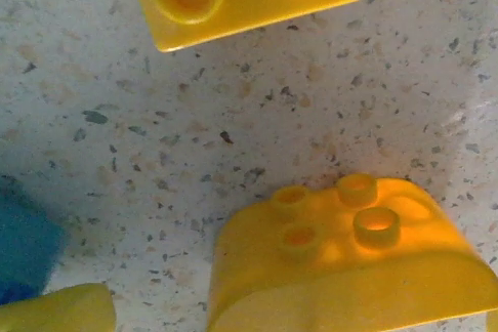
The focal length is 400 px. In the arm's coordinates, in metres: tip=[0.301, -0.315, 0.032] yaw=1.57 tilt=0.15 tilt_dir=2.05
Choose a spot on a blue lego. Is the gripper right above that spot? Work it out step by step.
Blue lego: pixel (1, 244)
Spot straight below the gripper: (298, 307)
Offset right in the picture ≈ -0.061 m
Offset up in the picture ≈ 0.021 m
Picture right, in the arm's axes = (cos(yaw), sin(yaw)) = (cos(1.57), sin(1.57)) = (0.001, 1.000)
Picture up, in the arm's axes = (-sin(yaw), cos(yaw)) = (-1.000, 0.001)
Move = offset right · picture right + offset up · picture up = -0.061 · (0.001, 1.000) + 0.021 · (-1.000, 0.001) = (-0.021, -0.061) m
Goal = tip + move = (0.301, -0.315) + (-0.021, -0.061) = (0.280, -0.376) m
Distance to move = √((-0.021)² + (-0.061)²) = 0.065 m
Lined up (within 0.02 m)? 0.065 ≥ 0.02, so no
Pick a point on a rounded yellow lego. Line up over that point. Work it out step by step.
Rounded yellow lego: pixel (344, 275)
Spot straight below the gripper: (298, 307)
Offset right in the picture ≈ 0.007 m
Offset up in the picture ≈ 0.019 m
Picture right, in the arm's axes = (cos(yaw), sin(yaw)) = (cos(1.57), sin(1.57)) = (0.001, 1.000)
Picture up, in the arm's axes = (-sin(yaw), cos(yaw)) = (-1.000, 0.001)
Move = offset right · picture right + offset up · picture up = 0.007 · (0.001, 1.000) + 0.019 · (-1.000, 0.001) = (-0.019, 0.007) m
Goal = tip + move = (0.301, -0.315) + (-0.019, 0.007) = (0.282, -0.308) m
Distance to move = √((-0.019)² + 0.007²) = 0.02025 m
Already lined up (within 0.02 m)? 0.02025 ≥ 0.02, so no
